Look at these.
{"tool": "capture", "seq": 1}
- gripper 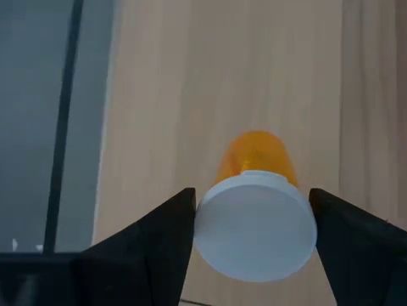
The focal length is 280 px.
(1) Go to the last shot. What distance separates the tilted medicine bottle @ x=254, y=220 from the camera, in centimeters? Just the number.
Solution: 9.2
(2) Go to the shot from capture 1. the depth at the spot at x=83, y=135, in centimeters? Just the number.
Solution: 143.6
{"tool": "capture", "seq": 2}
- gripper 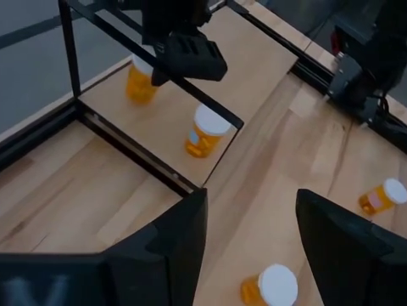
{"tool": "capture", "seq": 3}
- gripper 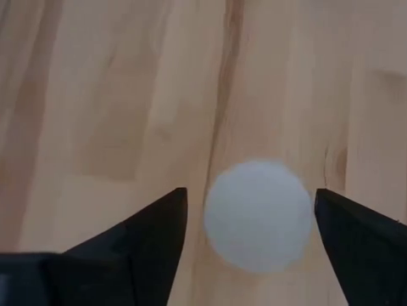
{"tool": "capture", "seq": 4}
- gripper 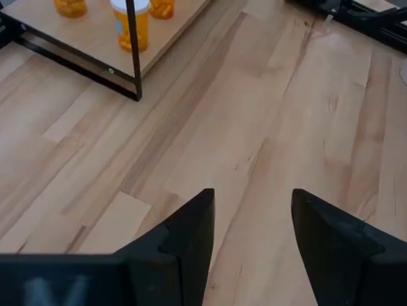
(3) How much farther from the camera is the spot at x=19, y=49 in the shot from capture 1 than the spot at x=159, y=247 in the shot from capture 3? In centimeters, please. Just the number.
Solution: 161.1
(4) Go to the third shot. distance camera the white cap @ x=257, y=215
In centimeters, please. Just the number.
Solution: 9.4
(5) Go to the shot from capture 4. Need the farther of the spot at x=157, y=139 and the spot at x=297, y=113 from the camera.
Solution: spot at x=297, y=113
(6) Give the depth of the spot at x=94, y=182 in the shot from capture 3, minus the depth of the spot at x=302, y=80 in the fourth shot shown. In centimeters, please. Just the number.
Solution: -28.3
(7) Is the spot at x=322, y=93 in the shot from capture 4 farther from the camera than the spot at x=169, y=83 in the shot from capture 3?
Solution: Yes
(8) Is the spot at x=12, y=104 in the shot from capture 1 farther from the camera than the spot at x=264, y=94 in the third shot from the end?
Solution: Yes
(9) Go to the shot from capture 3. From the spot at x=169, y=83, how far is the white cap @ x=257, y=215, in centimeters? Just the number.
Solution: 13.1
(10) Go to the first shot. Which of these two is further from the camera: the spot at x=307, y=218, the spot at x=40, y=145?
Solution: spot at x=40, y=145
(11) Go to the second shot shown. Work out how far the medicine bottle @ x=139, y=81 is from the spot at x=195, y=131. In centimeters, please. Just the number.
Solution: 9.7
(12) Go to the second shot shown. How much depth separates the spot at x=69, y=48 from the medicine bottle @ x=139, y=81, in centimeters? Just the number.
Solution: 4.8
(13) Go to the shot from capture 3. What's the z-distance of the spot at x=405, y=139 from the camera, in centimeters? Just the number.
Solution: 17.6
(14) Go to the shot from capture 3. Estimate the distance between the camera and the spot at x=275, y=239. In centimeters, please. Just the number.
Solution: 9.2
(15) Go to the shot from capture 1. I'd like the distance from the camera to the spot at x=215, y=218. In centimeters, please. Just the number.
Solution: 9.5
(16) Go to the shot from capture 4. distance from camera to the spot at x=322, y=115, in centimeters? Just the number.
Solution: 43.6
